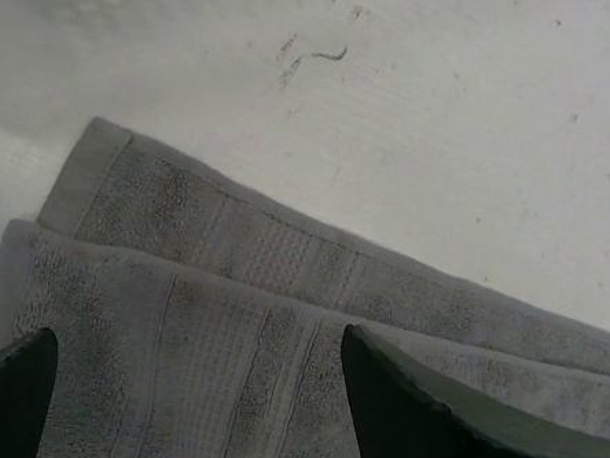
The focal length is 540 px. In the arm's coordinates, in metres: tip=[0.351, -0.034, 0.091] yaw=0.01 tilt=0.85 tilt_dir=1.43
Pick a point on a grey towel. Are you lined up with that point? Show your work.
Grey towel: at (198, 303)
Spot straight below the gripper: (177, 306)
Error right in the image: about 0.009 m
Error up in the image: about 0.001 m
Image right, in the arm's axes = (cos(yaw), sin(yaw)) = (cos(0.01), sin(0.01)) = (1.000, 0.010)
Image up, in the arm's axes = (-sin(yaw), cos(yaw)) = (-0.010, 1.000)
Move = error right * image right + error up * image up = 0.009 * (1.000, 0.010) + 0.001 * (-0.010, 1.000) = (0.009, 0.001) m
Goal = tip + move = (0.351, -0.034) + (0.009, 0.001) = (0.360, -0.033) m
Distance to move = sqrt(0.009^2 + 0.001^2) = 0.009 m
Lined up (within 0.02 m)? 0.009 < 0.02, so yes
